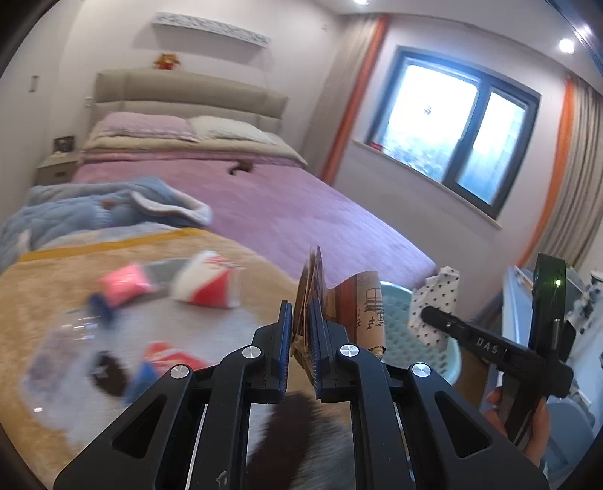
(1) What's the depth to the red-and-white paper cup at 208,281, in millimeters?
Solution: 239 millimeters
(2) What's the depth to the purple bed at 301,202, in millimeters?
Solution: 1198 millimeters
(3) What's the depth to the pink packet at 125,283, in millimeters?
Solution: 203 millimeters
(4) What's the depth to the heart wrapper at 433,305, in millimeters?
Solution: 213 millimeters
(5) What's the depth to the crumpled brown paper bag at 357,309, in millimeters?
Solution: 133 millimeters
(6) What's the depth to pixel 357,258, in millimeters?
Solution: 890 millimeters
